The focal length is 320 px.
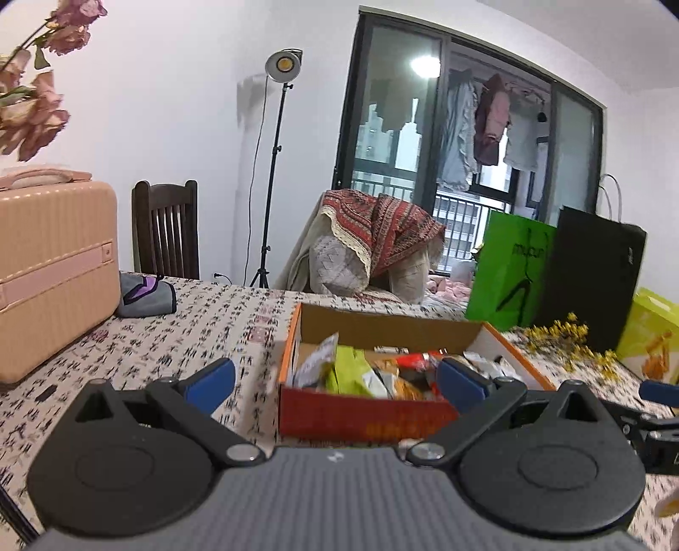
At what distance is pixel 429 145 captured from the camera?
1946 millimetres

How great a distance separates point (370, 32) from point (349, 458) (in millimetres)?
2401

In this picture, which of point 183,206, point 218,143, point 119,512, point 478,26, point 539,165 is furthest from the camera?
point 539,165

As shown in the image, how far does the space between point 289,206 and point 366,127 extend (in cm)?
78.6

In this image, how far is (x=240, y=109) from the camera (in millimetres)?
1544

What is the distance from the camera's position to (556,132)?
6.371 ft

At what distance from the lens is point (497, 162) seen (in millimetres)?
3044

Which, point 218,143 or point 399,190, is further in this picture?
point 399,190

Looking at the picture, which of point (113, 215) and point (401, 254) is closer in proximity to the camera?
point (113, 215)

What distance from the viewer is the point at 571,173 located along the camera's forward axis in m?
2.088

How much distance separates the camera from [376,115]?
1.937 m

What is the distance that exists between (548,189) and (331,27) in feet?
6.819

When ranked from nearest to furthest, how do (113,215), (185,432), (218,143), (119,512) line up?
1. (119,512)
2. (185,432)
3. (113,215)
4. (218,143)

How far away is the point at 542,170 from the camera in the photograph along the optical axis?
266.3 cm

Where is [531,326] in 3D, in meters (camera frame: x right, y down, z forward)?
(0.495, 0.111, 0.692)

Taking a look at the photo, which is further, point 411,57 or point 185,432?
point 411,57

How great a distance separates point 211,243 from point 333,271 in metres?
0.722

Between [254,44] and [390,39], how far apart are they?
3.173ft

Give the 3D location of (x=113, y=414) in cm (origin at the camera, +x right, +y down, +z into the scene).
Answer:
(-6.0, 3.6, 6.4)

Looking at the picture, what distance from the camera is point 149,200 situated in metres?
0.747

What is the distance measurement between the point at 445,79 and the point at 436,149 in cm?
56.1

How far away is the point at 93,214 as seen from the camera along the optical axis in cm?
36.5

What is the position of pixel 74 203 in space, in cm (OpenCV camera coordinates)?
(-36.1, -10.9, 31.6)
